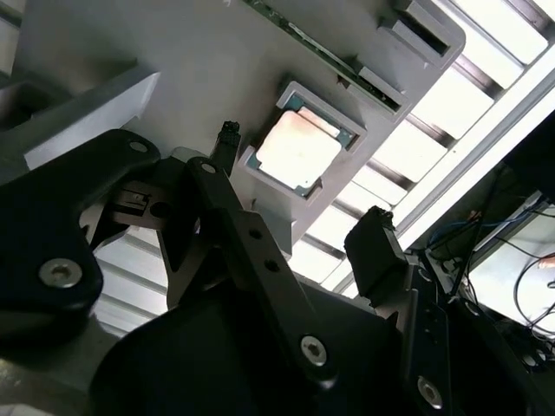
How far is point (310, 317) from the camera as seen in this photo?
7.0 centimetres

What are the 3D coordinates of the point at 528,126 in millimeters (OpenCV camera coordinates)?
(168, -53, 226)

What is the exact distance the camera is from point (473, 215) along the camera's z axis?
1.26 metres

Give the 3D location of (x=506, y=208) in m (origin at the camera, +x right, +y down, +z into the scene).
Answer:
(0.732, 0.006, 1.080)

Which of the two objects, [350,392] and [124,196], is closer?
[350,392]

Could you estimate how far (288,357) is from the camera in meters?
0.06

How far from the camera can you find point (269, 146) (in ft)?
0.70

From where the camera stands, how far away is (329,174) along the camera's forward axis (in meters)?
0.24

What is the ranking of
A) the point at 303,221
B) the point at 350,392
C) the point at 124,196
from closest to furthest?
1. the point at 350,392
2. the point at 124,196
3. the point at 303,221

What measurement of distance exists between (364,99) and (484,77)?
0.284ft

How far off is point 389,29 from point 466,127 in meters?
0.09

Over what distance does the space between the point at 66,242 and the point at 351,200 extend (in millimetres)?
219

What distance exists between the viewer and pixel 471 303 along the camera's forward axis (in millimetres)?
109

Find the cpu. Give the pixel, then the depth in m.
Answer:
(297,152), 0.215 m

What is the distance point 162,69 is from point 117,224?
0.14 meters

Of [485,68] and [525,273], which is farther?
[525,273]

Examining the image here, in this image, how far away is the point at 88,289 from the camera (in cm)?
5.9

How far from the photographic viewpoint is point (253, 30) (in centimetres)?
19.2
